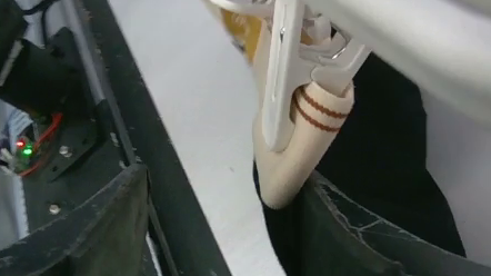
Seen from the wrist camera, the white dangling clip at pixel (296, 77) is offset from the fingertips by seventeen millimetres right.
